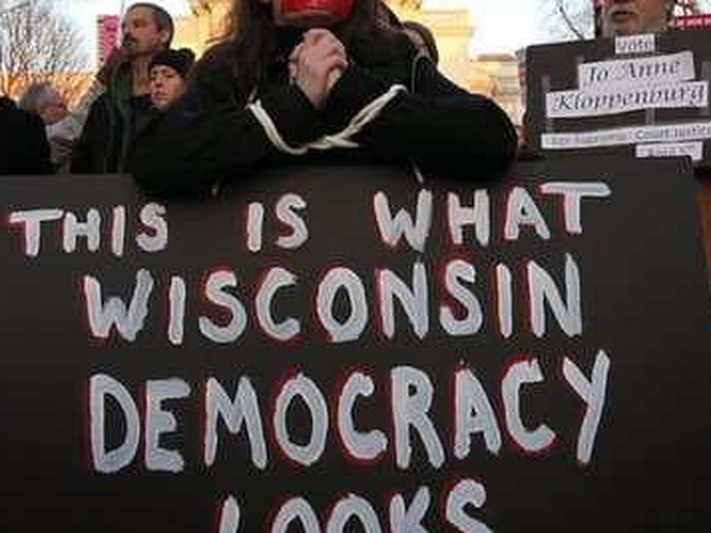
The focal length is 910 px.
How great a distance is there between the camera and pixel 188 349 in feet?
4.93

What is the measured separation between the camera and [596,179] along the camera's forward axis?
1.56m

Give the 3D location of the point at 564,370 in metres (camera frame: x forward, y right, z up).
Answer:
(1.49, 0.34, -0.17)

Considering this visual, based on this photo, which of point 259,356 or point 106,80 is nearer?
point 259,356

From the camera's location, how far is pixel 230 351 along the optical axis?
1.50 meters

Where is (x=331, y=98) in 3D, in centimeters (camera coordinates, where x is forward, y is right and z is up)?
(156, -4, 29)

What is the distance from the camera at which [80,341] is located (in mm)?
1508

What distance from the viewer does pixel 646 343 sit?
1.49 meters

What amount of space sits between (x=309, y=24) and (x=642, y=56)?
133 centimetres

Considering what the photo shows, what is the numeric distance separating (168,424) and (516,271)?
630mm

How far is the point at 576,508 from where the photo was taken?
4.72ft

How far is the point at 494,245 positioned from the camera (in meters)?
1.53

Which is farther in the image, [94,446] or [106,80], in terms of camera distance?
[106,80]

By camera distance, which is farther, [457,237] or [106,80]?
[106,80]

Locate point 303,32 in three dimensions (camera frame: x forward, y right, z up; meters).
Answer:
(1.86, -0.11, 0.48)

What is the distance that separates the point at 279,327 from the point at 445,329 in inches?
10.8

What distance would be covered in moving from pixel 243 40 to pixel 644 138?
4.43 feet

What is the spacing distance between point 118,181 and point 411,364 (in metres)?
0.60

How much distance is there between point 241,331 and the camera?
151 cm

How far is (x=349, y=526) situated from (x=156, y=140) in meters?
0.74

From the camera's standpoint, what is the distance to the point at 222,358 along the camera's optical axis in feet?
4.91
